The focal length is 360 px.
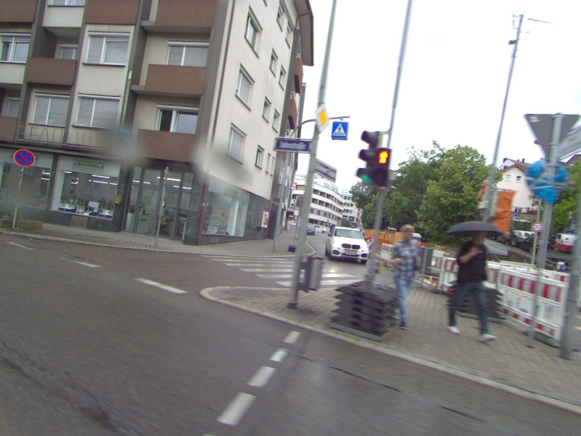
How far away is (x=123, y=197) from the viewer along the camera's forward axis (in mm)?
17181

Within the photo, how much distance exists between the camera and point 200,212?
53.5 ft

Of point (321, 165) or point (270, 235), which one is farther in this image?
point (270, 235)

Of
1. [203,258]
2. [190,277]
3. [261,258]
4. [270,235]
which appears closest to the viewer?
[190,277]

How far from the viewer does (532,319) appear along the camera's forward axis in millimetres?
5590

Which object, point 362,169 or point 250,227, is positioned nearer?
point 362,169

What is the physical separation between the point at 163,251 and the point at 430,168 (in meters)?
42.7

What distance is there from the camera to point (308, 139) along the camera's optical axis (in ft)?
21.6

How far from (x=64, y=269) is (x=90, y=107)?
1239 cm

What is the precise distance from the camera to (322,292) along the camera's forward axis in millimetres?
8435

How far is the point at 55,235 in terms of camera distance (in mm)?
13266

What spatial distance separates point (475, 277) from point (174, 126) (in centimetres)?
1488

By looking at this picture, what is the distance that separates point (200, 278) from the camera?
342 inches

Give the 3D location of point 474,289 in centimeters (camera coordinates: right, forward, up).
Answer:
(309, 590, -116)

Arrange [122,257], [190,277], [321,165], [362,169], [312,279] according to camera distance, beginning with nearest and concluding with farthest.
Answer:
[362,169]
[312,279]
[321,165]
[190,277]
[122,257]

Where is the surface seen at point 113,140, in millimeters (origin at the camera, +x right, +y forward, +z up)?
(-8095, 16783, 3397)

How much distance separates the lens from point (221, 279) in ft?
29.4

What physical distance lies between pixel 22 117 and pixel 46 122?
1.14 metres

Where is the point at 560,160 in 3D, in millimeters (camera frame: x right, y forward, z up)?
(4891, 6337, 992)

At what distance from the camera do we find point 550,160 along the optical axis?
5.80m

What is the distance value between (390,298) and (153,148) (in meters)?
13.9

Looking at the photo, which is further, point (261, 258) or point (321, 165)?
point (261, 258)

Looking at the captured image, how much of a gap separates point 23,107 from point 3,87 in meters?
2.81
